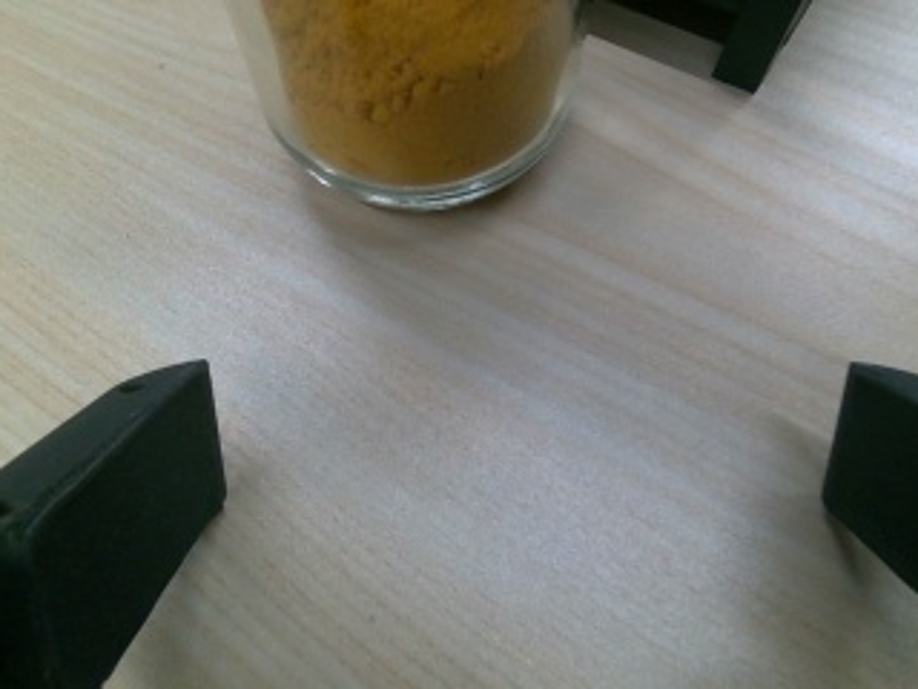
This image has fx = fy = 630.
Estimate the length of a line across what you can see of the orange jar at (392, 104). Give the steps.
True size: about 7.4 cm
Edges: (262, 104), (569, 104)
Size in the image = 569 - 262 = 307 px
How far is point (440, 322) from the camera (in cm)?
15.1
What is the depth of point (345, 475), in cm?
13.4
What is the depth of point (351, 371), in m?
0.145
